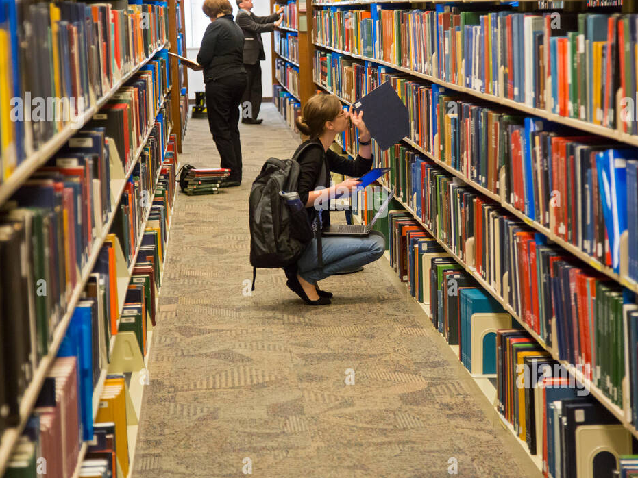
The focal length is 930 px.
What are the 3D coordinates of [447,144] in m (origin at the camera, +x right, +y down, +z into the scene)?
(0.61, -0.44, 4.37)

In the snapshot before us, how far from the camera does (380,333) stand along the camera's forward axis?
4496mm

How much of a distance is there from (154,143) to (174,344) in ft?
7.19

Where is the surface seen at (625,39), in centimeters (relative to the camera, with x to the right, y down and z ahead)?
(77, -50, 231)

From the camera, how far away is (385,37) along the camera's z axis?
5.93 m

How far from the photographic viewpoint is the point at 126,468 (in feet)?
9.98

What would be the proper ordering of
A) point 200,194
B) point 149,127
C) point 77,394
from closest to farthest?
1. point 77,394
2. point 149,127
3. point 200,194

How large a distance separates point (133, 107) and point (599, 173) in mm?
2656

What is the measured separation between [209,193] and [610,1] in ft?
13.1

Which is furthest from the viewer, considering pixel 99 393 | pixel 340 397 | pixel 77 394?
pixel 340 397

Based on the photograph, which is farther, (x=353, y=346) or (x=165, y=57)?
(x=165, y=57)

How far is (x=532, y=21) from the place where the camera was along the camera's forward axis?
307 cm

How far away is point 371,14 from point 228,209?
2.09 meters

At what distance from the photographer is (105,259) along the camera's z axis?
10.4 feet

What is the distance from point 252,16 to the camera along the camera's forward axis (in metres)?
12.3

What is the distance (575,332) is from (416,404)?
0.99 meters

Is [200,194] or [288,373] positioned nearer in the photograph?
[288,373]

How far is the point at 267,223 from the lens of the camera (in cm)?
465

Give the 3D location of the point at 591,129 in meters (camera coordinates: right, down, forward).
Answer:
(0.76, -0.30, 2.56)

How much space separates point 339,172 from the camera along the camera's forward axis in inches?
197

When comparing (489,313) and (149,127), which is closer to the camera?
(489,313)

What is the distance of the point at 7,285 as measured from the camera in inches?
62.8

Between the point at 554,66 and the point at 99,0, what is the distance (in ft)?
10.1
